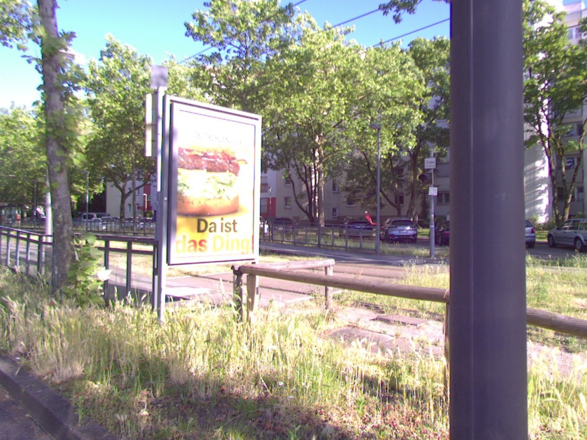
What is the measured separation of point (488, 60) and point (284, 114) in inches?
1096

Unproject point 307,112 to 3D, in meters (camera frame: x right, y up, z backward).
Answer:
(0.77, 5.73, -25.00)

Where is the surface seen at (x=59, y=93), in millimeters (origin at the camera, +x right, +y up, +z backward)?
(-2770, 1473, -5582)

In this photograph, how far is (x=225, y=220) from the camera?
5.94 meters

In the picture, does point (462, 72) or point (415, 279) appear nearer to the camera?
point (462, 72)

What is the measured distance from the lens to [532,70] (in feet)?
6.02

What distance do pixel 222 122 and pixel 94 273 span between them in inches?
92.5

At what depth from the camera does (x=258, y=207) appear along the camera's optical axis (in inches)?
247

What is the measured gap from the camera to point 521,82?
1.87 m

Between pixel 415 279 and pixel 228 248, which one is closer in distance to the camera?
pixel 228 248

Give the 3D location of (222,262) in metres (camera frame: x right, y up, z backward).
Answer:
(-0.90, -0.52, -5.94)

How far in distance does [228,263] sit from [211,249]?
0.34 m

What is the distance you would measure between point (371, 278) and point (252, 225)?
475 centimetres

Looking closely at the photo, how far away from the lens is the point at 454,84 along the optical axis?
2.03m

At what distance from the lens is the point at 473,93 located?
1927 millimetres

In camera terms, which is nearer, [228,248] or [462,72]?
[462,72]

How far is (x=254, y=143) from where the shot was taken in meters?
6.24

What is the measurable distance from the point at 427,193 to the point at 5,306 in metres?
40.9

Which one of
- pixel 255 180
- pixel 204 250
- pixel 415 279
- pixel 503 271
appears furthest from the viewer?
pixel 503 271

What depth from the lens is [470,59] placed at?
1.93 meters

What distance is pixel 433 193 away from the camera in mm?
45947

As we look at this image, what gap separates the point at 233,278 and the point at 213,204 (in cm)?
486

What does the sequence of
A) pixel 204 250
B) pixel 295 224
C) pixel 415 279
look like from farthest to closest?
pixel 295 224, pixel 415 279, pixel 204 250
